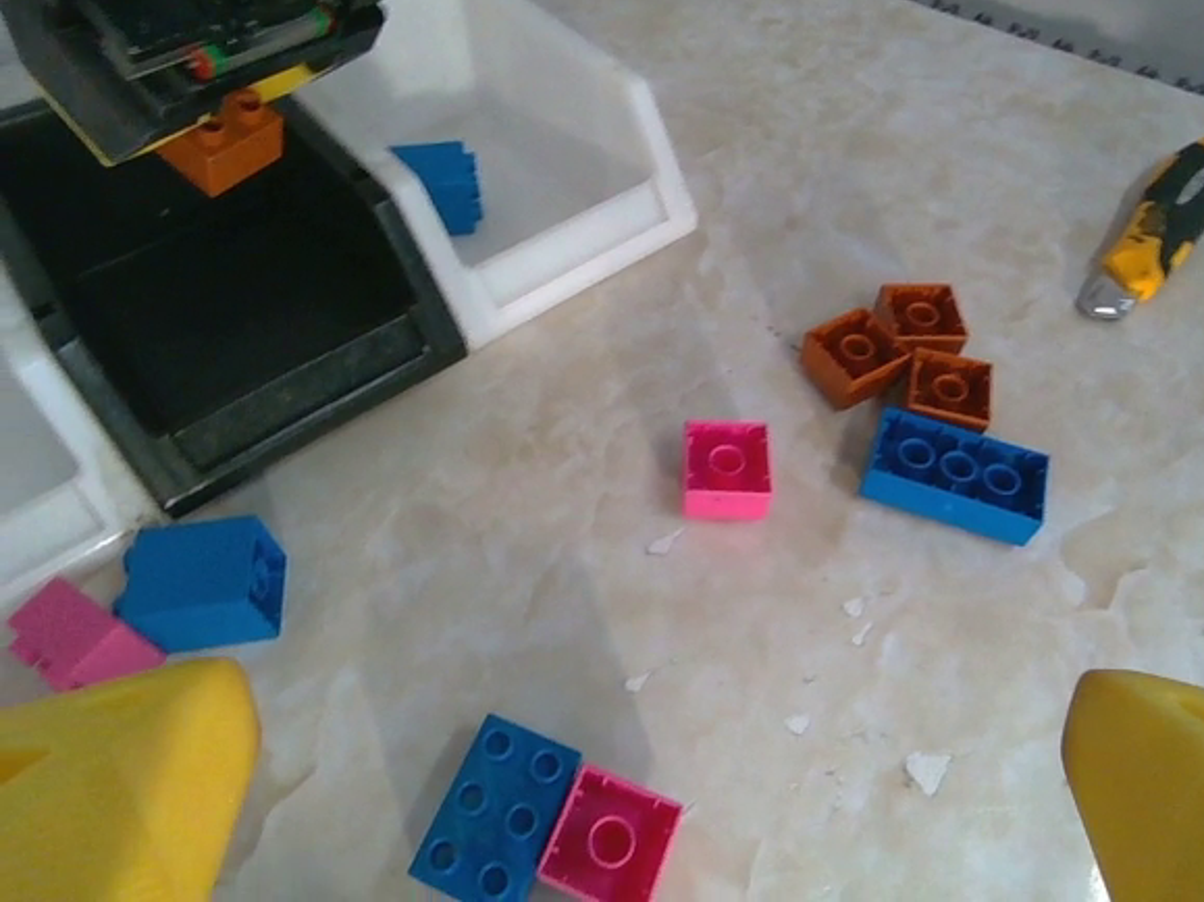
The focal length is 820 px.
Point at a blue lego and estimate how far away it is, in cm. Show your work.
Position in the image: (936, 470)
Edge pixels: (873, 451), (1042, 504)
Size in pixels = √((1042 - 873)² + (504 - 451)²) = 177 px
Physical size ≈ 6.2 cm
Distance = focal length · physical size / size in pixels = 820 · 6.2 / 177 = 28.7 cm
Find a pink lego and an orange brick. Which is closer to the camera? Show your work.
Pink lego: pixel (728, 460), depth ≈ 30.6 cm
Orange brick: pixel (229, 148), depth ≈ 25.6 cm
Compare the depths: 25.6 < 30.6
Closer: orange brick
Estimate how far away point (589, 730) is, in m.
0.265
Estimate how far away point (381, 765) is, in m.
0.256
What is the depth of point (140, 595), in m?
0.254
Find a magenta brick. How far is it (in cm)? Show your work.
Position in the image: (612, 838)
Edge pixels: (559, 821), (663, 865)
Size in pixels = √((663 - 559)² + (865 - 821)²) = 113 px
Physical size ≈ 3.1 cm
Distance = focal length · physical size / size in pixels = 820 · 3.1 / 113 = 22.5 cm
